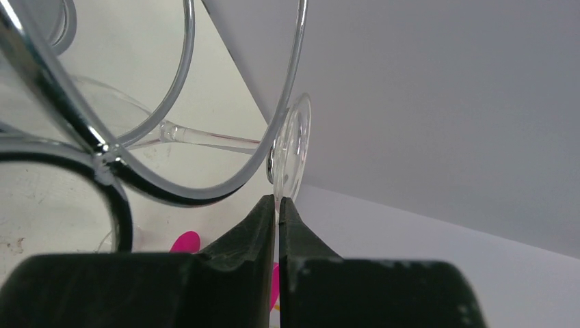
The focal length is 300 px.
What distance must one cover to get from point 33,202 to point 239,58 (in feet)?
1.140

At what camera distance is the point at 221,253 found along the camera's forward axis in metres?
0.077

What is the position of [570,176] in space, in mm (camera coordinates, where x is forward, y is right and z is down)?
(456, 441, 14)

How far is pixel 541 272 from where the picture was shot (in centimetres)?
71.3

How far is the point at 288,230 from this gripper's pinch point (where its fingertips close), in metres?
0.054

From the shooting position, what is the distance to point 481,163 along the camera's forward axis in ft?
1.691

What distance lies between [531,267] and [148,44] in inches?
36.91

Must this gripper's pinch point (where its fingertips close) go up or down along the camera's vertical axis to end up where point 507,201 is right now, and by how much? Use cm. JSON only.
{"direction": "down", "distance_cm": 5.1}

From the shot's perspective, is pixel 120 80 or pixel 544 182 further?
pixel 544 182

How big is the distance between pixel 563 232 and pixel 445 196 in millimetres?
240

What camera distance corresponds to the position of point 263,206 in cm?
12.3

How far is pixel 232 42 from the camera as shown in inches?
18.38

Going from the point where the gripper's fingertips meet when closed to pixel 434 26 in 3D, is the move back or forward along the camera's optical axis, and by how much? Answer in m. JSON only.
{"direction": "forward", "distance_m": 0.170}

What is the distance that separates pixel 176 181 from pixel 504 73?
1.466 feet

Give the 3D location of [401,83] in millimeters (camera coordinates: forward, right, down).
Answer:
(413, 159, -119)

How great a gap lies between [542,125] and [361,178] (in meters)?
0.406

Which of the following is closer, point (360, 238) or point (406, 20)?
point (406, 20)

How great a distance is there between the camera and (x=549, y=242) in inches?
27.12

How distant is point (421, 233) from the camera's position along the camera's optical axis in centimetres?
81.1

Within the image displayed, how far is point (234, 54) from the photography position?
490 millimetres

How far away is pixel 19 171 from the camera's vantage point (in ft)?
0.836

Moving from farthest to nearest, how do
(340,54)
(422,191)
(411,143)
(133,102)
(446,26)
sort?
(422,191) → (411,143) → (340,54) → (133,102) → (446,26)

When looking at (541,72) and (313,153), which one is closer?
(541,72)

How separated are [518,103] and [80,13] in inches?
19.56

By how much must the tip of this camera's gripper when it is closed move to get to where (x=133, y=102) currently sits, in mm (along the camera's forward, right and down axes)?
(192, -175, -92)

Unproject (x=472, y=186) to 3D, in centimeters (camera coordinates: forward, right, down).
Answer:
(59.5, 37.4, 3.9)

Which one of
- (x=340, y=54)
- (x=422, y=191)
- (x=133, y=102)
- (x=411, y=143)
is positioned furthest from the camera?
(x=422, y=191)
